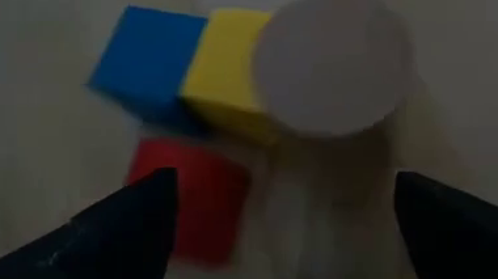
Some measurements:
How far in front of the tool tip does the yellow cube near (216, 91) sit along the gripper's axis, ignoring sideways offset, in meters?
The forward offset of the yellow cube near (216, 91) from the gripper's fingertips along the gripper's pointing direction is 0.014 m.
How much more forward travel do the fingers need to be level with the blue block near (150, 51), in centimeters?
The forward offset of the blue block near (150, 51) from the gripper's fingertips along the gripper's pointing direction is 3.0 cm.
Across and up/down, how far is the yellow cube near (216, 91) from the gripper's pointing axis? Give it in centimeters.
Aligning the claw with the yellow cube near (216, 91) in the end effector's frame takes 2.0 cm left and 2.1 cm up.
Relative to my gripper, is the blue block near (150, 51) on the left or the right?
In the photo, the blue block near (150, 51) is found to the left of the gripper.
